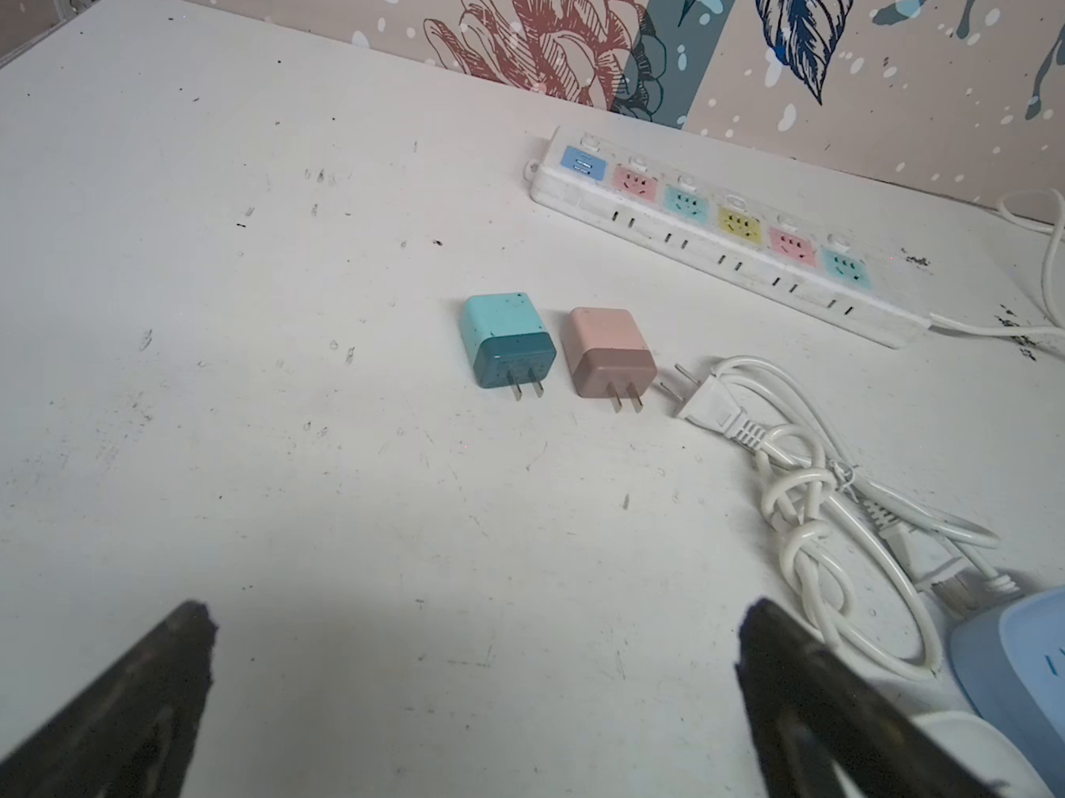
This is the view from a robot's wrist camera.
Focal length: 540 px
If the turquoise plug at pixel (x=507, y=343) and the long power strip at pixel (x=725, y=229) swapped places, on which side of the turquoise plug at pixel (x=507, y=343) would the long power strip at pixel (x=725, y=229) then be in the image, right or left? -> left
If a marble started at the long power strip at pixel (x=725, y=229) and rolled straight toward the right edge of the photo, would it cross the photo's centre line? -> no
